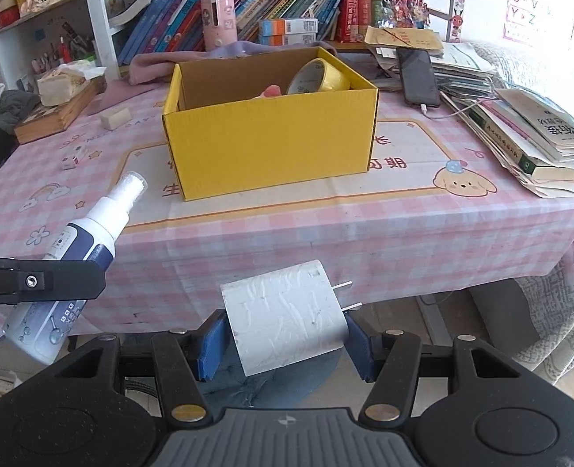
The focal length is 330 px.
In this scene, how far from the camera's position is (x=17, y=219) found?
0.39 m

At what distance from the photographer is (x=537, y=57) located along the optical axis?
970 millimetres

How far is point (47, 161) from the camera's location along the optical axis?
509mm

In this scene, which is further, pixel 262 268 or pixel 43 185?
pixel 43 185

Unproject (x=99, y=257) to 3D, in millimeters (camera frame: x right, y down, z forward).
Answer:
(-96, 12, 149)

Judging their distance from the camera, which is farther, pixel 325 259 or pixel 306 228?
pixel 325 259

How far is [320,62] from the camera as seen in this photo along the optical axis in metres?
0.40

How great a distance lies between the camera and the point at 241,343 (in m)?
0.12

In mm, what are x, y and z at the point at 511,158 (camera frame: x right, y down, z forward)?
(376, -126, 450)

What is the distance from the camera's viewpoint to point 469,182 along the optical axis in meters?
0.42

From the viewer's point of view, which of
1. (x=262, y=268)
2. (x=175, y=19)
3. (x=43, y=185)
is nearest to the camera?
(x=262, y=268)

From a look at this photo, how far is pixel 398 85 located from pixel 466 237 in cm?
39.7

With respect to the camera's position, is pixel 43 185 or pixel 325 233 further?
pixel 43 185

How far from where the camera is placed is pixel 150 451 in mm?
44

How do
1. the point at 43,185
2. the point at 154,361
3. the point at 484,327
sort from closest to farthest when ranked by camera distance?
1. the point at 154,361
2. the point at 43,185
3. the point at 484,327

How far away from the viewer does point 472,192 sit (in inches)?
15.95

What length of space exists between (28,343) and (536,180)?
0.62m

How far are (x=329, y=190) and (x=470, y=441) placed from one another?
1.229 ft

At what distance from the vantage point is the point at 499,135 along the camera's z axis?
0.47 m

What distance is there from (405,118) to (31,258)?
2.098 feet

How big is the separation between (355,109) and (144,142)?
0.36m

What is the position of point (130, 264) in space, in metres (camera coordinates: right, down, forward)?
(-0.189, 0.036, 0.366)

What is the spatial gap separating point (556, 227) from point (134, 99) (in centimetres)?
90.4
